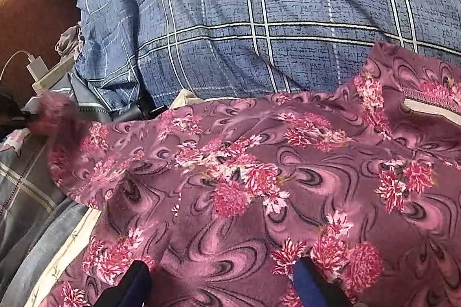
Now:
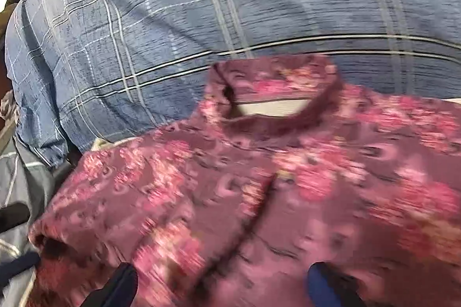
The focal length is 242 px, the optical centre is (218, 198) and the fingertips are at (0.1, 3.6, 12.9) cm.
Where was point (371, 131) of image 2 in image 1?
out of view
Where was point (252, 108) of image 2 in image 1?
[418, 106]
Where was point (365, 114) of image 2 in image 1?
out of view
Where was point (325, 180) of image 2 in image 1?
out of view
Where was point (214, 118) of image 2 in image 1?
[372, 102]
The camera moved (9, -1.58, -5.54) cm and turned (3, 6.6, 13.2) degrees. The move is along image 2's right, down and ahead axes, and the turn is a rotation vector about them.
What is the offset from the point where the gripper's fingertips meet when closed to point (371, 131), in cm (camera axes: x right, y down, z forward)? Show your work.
Match in image 1: out of view, so can't triangulate
Depth by eye ≈ 14.8 cm
Right of the camera ≈ 11.4 cm
Down from the camera ≈ -4.9 cm
From the fingertips = (right, down, depth) - fingertips = (11.4, -4.9, 14.8) - (0.1, 3.6, 12.9) = (11.3, -8.5, 1.9) cm
If I closed now, would that point be between the fingertips? no
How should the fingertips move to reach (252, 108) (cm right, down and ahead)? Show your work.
Match in image 1: (418, 106)
Lens distortion: too large to triangulate
Depth by eye ≈ 20.8 cm
Right of the camera ≈ 3.1 cm
Down from the camera ≈ -8.2 cm
From the fingertips = (right, down, depth) - fingertips = (3.1, -8.2, 20.8) - (0.1, 3.6, 12.9) = (3.0, -11.8, 7.9) cm
If I closed now, would that point be between the fingertips? no
